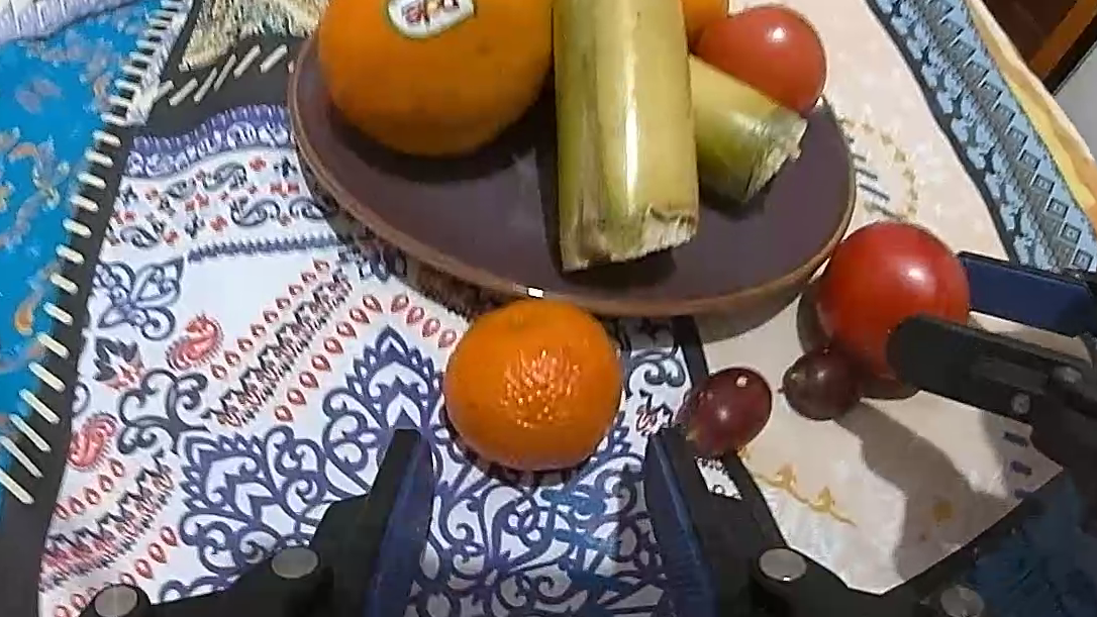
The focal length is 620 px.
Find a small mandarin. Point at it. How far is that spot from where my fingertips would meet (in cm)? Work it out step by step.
Where the fingertips would meet: pixel (542, 450), depth ≈ 13.1 cm
Small mandarin: pixel (533, 385), depth ≈ 11.9 cm
Ahead = object depth − fingertip depth = 11.9 − 13.1 = -1.2 cm
Right of the fingertips ≈ -0.2 cm
Down from the fingertips ≈ -1.6 cm
Total distance = √(ahead² + right² + down²) = √((-1.2)² + (-0.2)² + (-1.6)²) = 2.0 cm
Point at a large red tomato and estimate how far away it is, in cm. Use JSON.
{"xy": [890, 299], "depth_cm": 14.5}
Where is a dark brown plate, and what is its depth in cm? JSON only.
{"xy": [461, 233], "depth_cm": 15.7}
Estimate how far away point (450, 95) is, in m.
0.150
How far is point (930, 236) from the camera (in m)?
0.153
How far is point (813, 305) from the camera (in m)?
0.181
